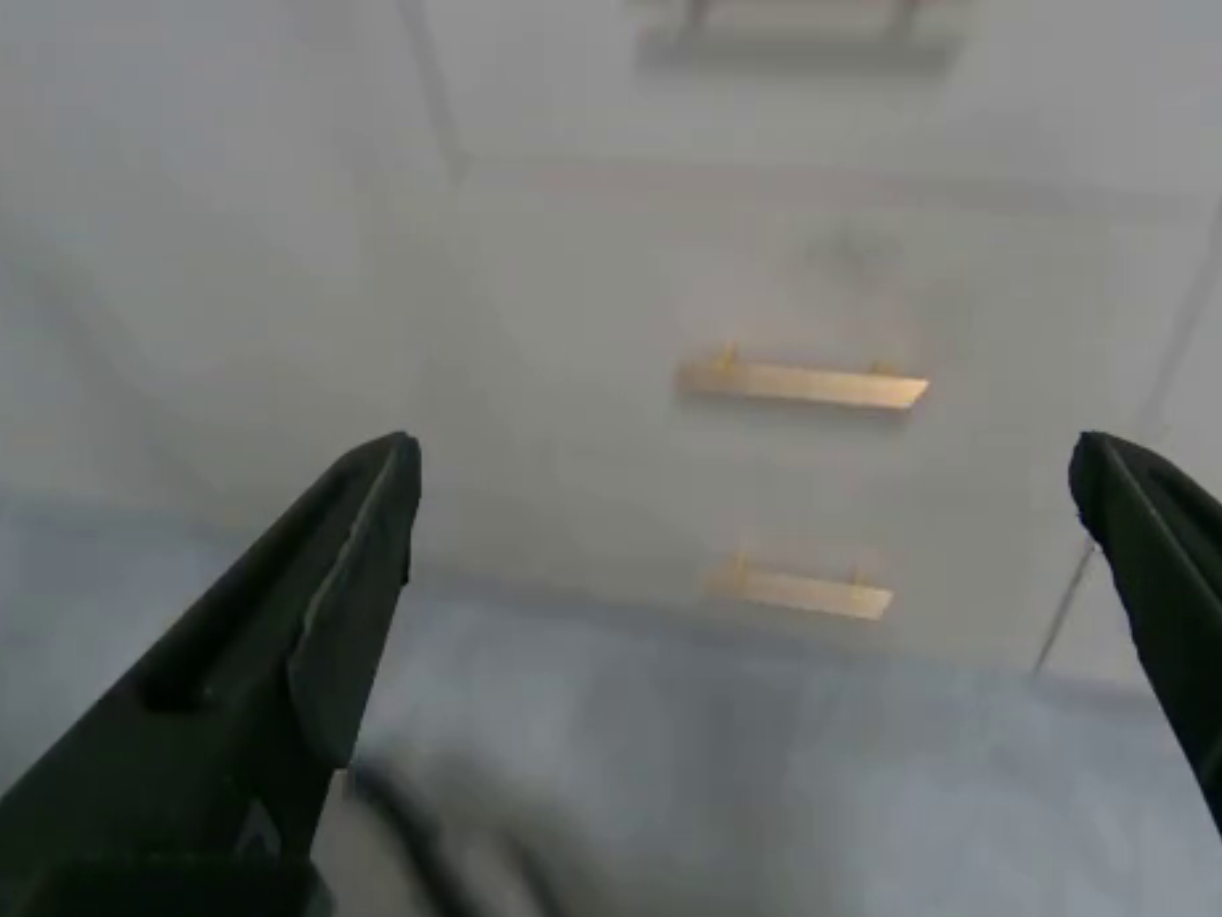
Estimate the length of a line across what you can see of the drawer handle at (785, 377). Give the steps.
Actual size ≈ 14.5 cm
Edge pixels: (682, 366), (920, 392)
Size in the image = √((920 − 682)² + (392 − 366)²) = 239 px
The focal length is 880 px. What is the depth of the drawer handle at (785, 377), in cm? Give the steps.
Distance from the camera = focal length × actual size ÷ size in the image = 880 × 14.5 ÷ 239 = 53.4 cm
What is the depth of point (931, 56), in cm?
37.5
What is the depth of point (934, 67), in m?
0.38
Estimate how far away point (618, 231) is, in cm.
48.6
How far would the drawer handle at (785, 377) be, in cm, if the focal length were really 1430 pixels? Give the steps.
Distance from the camera = focal length × actual size ÷ size in the image = 1430 × 14.5 ÷ 239 = 86.8 cm
